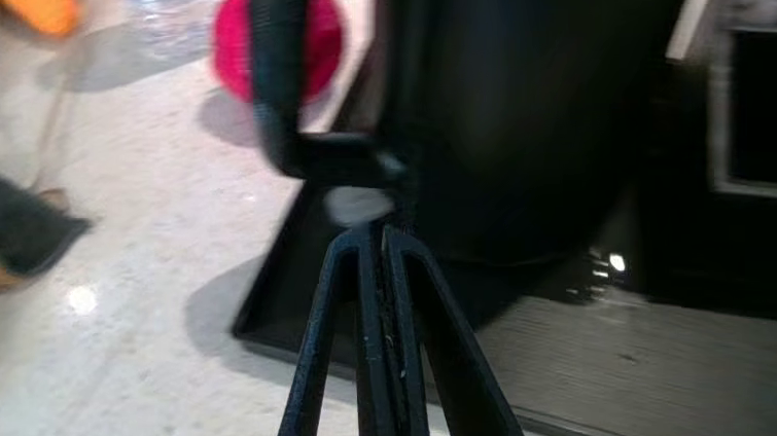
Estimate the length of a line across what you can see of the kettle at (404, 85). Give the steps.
Real size ≈ 16.5 cm
Edge pixels: (252, 85), (658, 85)
Apparent size = 658 − 252 = 406 px
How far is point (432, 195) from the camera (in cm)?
30.9
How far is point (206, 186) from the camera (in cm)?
37.9
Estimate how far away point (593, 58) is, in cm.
24.3
